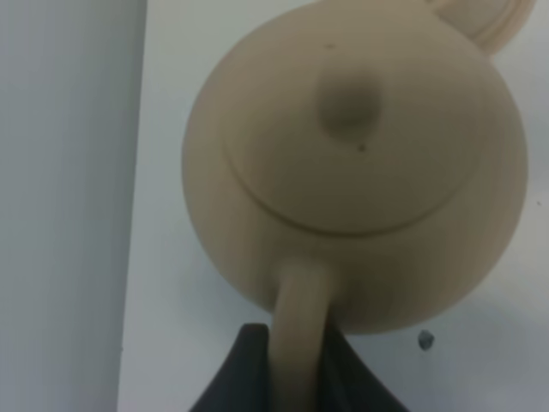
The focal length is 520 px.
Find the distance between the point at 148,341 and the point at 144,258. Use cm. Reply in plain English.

Straight line: 4.2 cm.

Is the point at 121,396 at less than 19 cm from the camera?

no

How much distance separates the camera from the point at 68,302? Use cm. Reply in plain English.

Somewhere near 29.9 cm.

